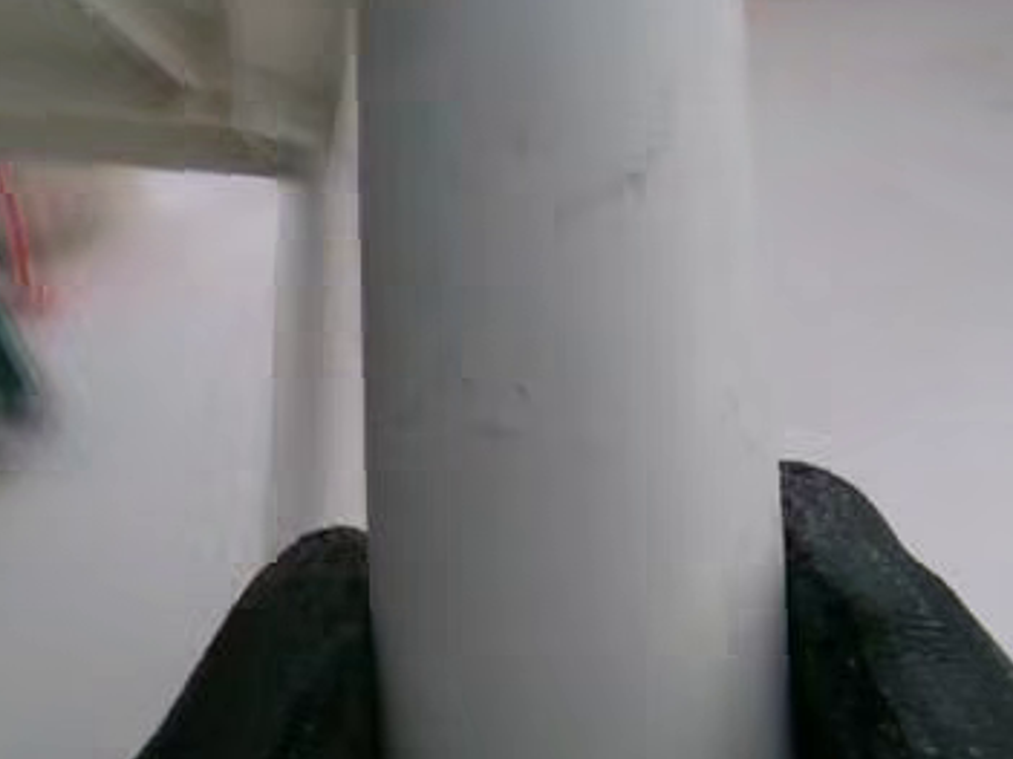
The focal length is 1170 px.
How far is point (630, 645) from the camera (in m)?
0.07
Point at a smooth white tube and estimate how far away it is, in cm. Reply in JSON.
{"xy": [567, 411], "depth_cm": 7.2}
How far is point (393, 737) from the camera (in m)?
0.07
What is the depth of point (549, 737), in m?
0.07
